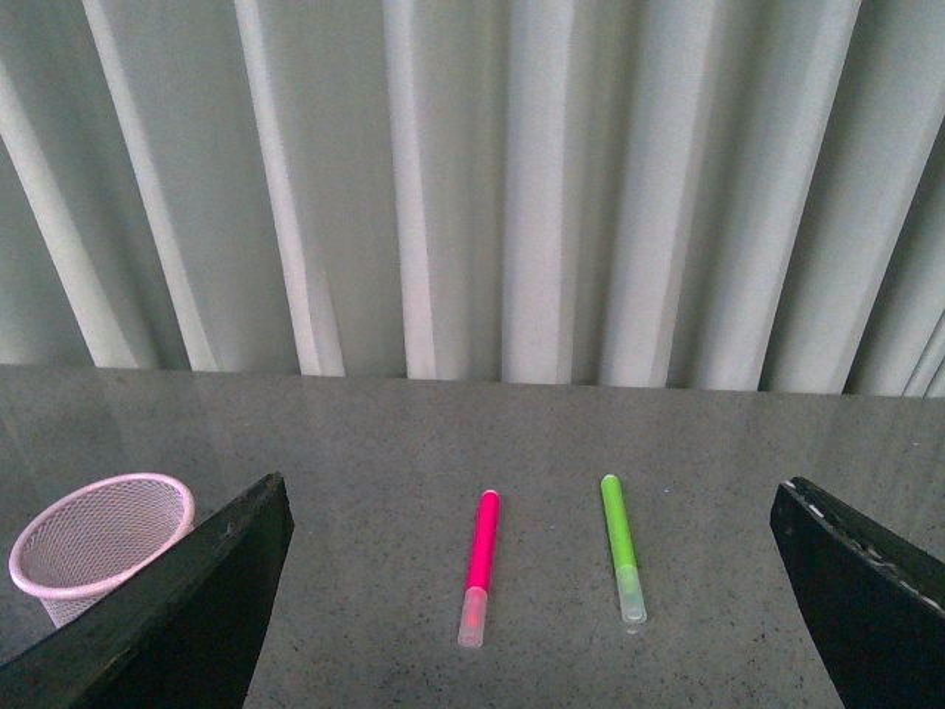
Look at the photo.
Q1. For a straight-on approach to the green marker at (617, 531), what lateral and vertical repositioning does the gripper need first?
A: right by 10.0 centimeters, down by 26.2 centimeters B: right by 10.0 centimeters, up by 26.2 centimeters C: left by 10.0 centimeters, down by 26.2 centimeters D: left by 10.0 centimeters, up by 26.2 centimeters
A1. A

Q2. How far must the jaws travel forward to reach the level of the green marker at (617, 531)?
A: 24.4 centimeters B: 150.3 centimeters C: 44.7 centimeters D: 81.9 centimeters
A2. A

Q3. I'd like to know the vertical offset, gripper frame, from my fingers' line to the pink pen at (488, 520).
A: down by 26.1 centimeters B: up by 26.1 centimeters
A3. A

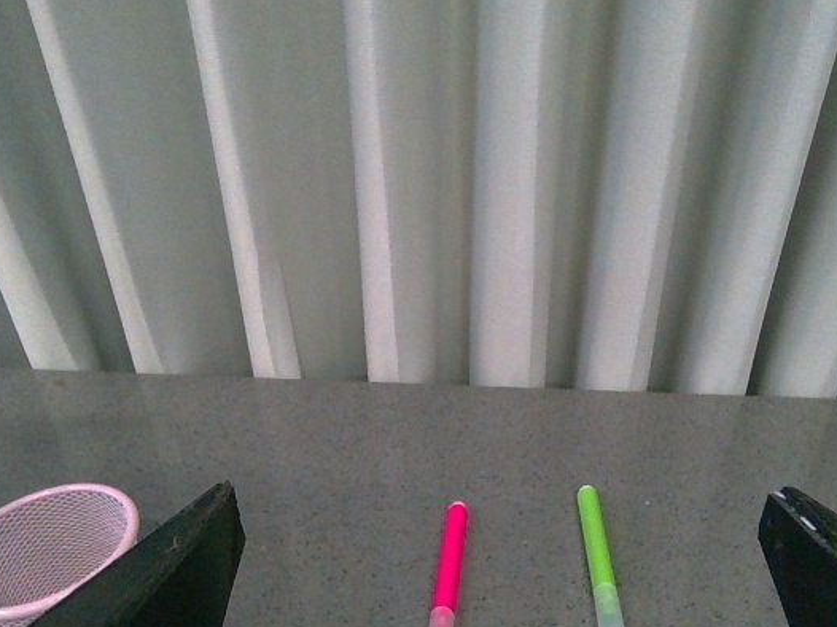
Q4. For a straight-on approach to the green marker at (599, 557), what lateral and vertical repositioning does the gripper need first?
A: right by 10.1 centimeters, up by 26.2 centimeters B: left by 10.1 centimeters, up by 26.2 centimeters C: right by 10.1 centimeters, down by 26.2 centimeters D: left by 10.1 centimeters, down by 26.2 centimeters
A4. C

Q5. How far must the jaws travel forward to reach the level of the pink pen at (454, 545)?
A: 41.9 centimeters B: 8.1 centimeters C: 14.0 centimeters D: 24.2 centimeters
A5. D

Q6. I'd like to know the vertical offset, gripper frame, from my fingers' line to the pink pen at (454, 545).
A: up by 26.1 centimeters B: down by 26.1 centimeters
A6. B

